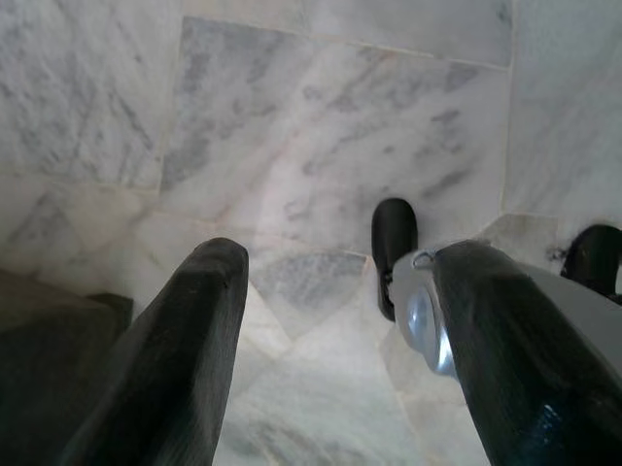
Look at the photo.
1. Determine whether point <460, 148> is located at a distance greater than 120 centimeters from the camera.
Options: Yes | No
No
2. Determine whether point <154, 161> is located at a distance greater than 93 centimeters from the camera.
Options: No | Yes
No
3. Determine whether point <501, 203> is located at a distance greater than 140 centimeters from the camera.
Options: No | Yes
No
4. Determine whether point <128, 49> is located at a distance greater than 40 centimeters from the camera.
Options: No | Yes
Yes
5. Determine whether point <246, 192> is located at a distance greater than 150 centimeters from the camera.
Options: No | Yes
No
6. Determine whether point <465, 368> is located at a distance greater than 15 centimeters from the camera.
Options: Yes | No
No
